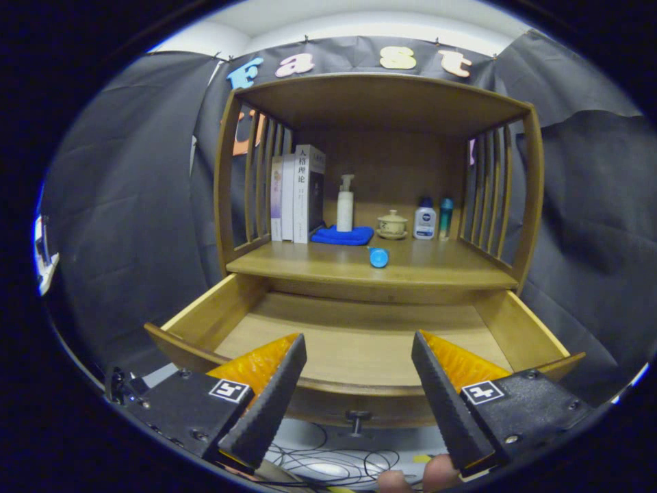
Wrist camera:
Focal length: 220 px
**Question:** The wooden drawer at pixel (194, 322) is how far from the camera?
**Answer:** Depth: 25.6 centimeters.

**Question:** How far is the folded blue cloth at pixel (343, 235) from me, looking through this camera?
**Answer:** 53.6 centimeters, roughly.

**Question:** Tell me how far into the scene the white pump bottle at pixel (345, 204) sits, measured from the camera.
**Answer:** It's roughly 58.1 centimeters from the lens.

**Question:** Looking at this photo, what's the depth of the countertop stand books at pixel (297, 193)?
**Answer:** It's about 50.3 centimeters away.

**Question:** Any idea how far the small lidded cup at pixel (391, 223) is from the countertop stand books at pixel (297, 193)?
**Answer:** Best guess: 25.5 centimeters.

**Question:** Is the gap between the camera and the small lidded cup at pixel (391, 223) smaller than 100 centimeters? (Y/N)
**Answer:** Y

